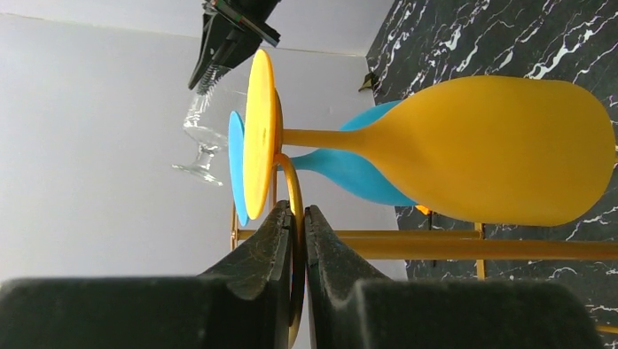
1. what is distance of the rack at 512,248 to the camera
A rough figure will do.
0.21 metres
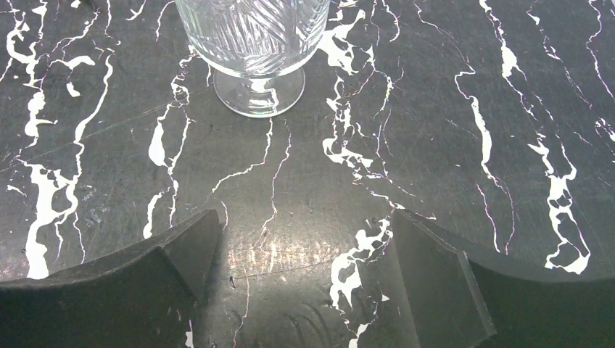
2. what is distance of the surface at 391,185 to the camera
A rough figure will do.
0.18 metres
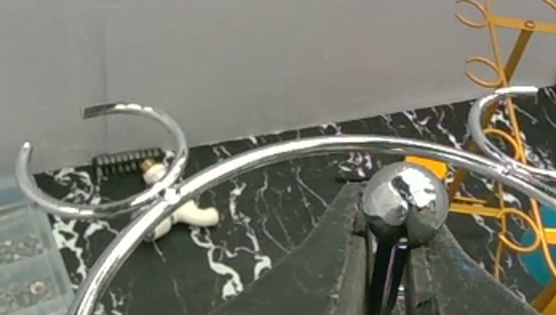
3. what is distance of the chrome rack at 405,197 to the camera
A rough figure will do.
0.11 metres
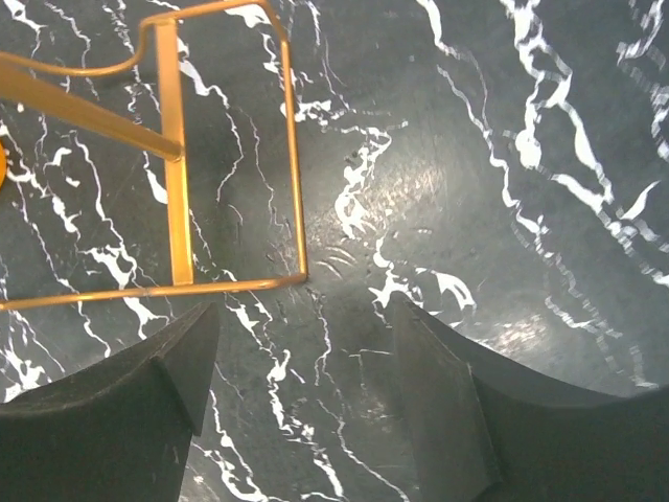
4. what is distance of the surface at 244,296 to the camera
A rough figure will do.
0.28 metres
